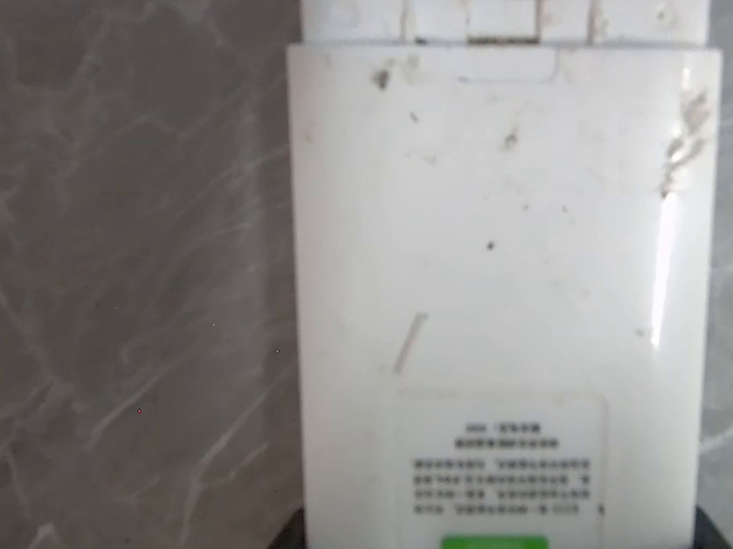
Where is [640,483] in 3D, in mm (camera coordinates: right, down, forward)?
(37, 27, 77)

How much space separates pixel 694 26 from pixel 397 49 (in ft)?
0.123

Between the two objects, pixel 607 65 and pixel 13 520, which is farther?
pixel 13 520

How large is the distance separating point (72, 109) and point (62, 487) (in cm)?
6.8

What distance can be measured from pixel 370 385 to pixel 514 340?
0.020 meters

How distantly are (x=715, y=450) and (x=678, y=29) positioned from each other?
0.063 metres

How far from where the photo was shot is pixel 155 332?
11.8 cm

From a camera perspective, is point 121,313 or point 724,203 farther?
point 121,313

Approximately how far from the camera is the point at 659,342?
0.072 meters

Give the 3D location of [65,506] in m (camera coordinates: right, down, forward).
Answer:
(-0.055, 0.041, 0.135)

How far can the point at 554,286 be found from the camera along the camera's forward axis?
7.4 centimetres

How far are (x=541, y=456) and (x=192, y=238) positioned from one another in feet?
0.222

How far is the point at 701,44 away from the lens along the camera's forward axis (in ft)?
0.211

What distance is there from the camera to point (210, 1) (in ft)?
0.323

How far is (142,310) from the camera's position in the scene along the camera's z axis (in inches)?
4.63

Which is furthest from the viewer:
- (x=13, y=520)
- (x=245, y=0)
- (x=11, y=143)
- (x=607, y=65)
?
(x=13, y=520)

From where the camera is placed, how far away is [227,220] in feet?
0.353

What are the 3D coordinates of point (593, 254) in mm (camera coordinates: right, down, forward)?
(29, -2, 72)

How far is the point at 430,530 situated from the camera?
0.279ft

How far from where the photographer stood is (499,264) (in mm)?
75

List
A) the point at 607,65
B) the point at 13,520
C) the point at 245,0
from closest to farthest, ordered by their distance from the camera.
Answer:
1. the point at 607,65
2. the point at 245,0
3. the point at 13,520

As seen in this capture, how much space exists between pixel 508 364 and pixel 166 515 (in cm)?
8.0
